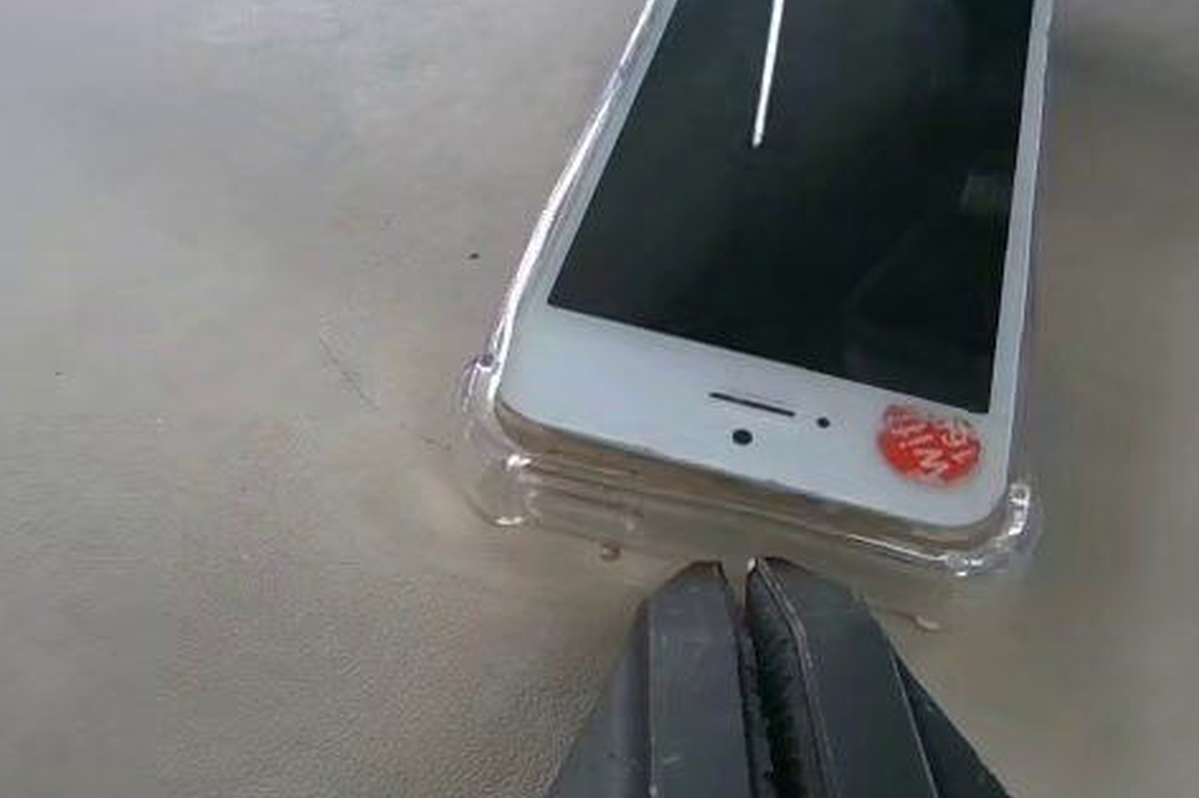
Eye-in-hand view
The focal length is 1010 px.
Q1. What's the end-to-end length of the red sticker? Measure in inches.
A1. 0.4 inches

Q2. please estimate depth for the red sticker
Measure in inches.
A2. 4.2 inches

